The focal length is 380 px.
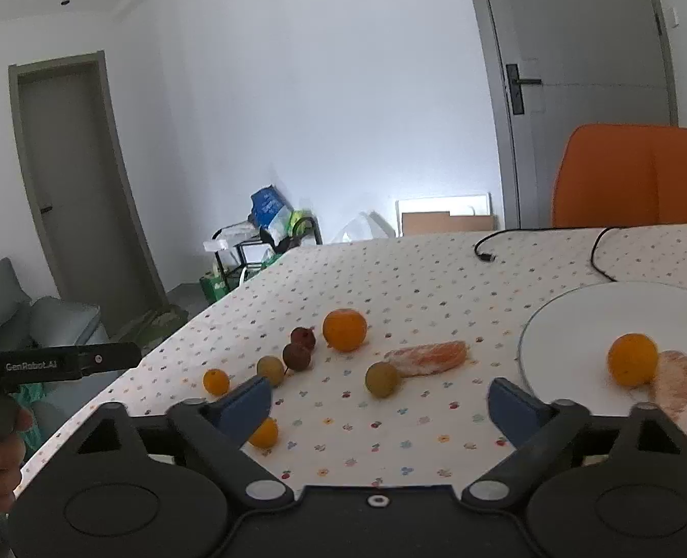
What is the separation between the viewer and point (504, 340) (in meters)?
0.304

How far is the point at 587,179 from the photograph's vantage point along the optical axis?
59.4cm

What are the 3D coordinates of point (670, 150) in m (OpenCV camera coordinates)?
(0.646, -0.271, 0.523)

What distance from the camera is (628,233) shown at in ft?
1.414

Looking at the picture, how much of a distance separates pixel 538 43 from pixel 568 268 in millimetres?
1416

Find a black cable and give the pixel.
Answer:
[541,229]

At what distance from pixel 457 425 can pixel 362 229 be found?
5.131 feet

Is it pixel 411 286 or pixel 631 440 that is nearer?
pixel 631 440

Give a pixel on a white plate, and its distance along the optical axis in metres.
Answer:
(571, 330), 0.258 metres

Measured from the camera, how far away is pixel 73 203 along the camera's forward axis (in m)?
2.067

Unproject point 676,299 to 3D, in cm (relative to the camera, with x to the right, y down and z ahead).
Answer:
(28.0, 1.5, 23.3)

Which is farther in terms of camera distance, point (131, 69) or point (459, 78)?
point (131, 69)

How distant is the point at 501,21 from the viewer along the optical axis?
1.261 meters

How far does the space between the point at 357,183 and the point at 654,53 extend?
160.1 centimetres

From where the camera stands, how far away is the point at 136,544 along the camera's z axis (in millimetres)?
38

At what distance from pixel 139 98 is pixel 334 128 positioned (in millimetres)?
1558

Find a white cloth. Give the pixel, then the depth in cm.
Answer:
(418, 279), 45.8 cm

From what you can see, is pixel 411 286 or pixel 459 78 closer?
pixel 411 286

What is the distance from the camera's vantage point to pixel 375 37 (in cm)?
152.9

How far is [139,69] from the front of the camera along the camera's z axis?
2.111 m
